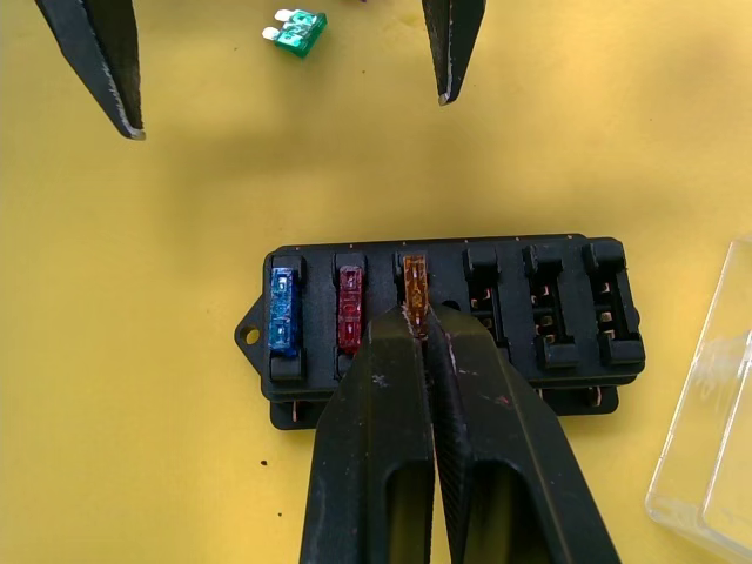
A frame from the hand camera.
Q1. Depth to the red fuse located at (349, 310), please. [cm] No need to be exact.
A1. 11 cm

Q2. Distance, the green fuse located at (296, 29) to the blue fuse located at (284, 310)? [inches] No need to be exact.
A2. 4 in

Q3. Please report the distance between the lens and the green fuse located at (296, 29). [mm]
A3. 158 mm

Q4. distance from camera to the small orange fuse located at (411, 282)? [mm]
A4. 109 mm

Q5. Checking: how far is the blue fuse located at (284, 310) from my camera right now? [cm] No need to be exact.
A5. 11 cm

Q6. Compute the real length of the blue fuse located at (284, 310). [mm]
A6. 21 mm

